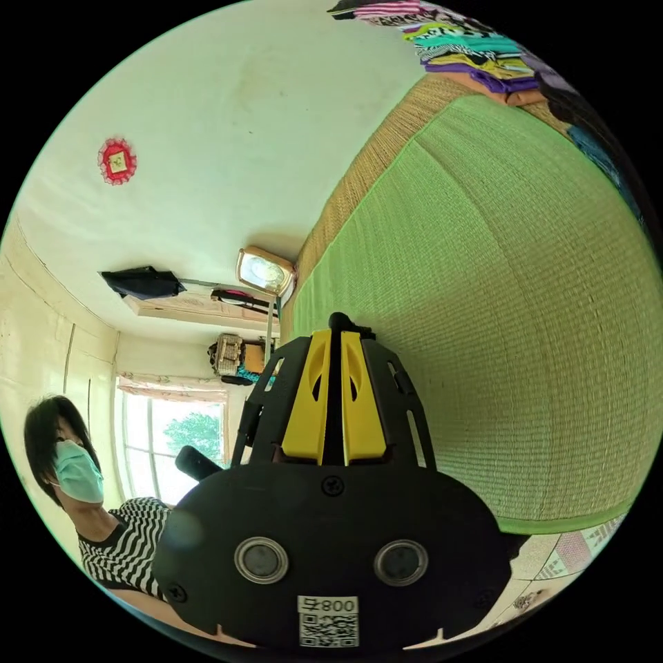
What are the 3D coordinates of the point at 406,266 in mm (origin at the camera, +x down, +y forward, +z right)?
(-154, 392, 156)

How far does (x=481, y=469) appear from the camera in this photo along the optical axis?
19.4cm

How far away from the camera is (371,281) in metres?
0.503

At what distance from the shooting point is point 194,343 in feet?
10.191

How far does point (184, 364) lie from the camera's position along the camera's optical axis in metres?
2.962

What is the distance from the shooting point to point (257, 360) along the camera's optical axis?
296.6cm

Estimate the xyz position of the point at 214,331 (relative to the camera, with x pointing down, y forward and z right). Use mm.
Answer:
(-85, 2613, -1824)

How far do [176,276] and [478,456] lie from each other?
2.097 meters

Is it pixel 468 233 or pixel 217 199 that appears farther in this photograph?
pixel 217 199

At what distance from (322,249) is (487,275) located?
30.04 inches

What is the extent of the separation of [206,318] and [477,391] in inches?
112.95

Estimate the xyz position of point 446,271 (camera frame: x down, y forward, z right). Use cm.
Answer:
(-11.6, 30.0, 19.8)

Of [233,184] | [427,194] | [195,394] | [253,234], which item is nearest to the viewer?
[427,194]

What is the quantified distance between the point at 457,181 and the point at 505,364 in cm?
34.5

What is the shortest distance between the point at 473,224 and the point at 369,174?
0.488 m

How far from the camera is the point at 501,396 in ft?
0.646

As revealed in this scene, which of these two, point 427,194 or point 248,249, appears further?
point 248,249

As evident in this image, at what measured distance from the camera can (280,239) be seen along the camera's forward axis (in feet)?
3.615

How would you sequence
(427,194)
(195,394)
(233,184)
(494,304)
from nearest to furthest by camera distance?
(494,304) < (427,194) < (233,184) < (195,394)

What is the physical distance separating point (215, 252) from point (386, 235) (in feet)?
4.065

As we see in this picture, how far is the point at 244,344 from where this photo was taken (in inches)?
115.33

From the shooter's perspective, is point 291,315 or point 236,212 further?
point 291,315

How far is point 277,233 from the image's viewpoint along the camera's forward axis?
3.417ft
